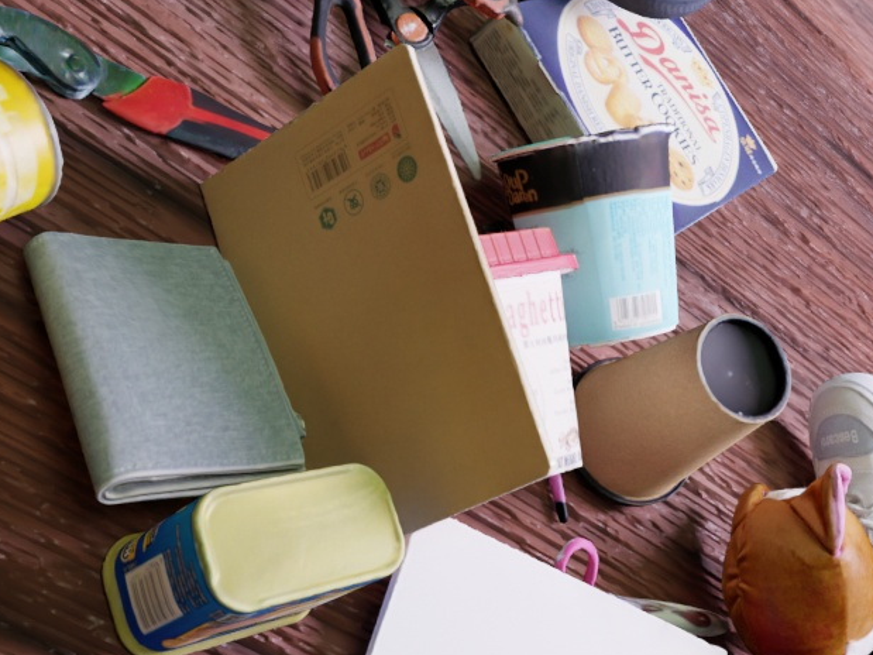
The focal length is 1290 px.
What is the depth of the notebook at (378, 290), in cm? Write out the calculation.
Opposite edges: (300, 112), (459, 514)
Physical span parallel to the image plane ≈ 20.1 cm
Span in the image = √((459 - 300)² + (514 - 112)²) = 432 px
Distance from the camera = focal length · physical span / span in the image = 1290 · 20.1 / 432 = 60.0 cm
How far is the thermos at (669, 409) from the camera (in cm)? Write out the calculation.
Opposite edges: (581, 448), (790, 368)
Physical span parallel to the image plane ≈ 12.7 cm
Span in the image = √((790 - 581)² + (448 - 368)²) = 224 px
Distance from the camera = focal length · physical span / span in the image = 1290 · 12.7 / 224 = 73.1 cm
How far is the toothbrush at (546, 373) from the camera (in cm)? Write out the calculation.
Opposite edges: (485, 233), (565, 521)
Physical span parallel to the image plane ≈ 17.4 cm
Span in the image = √((565 - 485)² + (521 - 233)²) = 299 px
Distance from the camera = focal length · physical span / span in the image = 1290 · 17.4 / 299 = 75.1 cm
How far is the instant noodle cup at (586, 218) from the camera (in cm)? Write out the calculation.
Opposite edges: (587, 135), (587, 345)
Physical span parallel to the image plane ≈ 12.4 cm
Span in the image = 345 - 135 = 210 px
Distance from the camera = focal length · physical span / span in the image = 1290 · 12.4 / 210 = 76.2 cm
